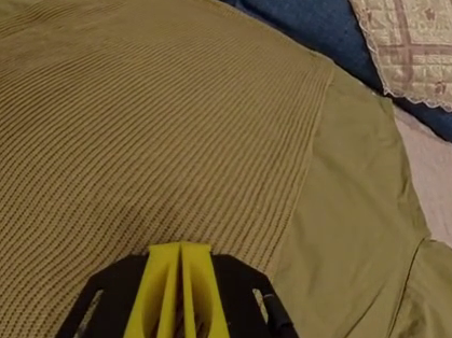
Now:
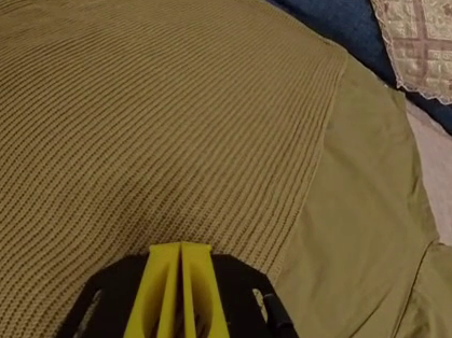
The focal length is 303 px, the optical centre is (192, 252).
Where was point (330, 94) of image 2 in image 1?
[318, 103]
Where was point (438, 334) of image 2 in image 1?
[435, 327]
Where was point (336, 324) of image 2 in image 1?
[332, 321]
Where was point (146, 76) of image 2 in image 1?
[140, 94]
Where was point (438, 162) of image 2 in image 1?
[427, 163]
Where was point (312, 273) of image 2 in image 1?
[306, 273]
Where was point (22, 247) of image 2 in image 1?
[27, 254]
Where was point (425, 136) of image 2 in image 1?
[413, 139]
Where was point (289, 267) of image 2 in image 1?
[284, 267]
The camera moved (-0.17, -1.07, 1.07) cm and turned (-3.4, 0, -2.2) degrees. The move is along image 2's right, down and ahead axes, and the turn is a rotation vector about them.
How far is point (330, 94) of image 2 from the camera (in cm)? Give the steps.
In image 1: (318, 103)
Lens distortion: too large to triangulate
Depth: about 38.8 cm
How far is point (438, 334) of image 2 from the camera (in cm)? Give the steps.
In image 1: (435, 327)
Lens distortion: too large to triangulate
Depth: about 23.7 cm
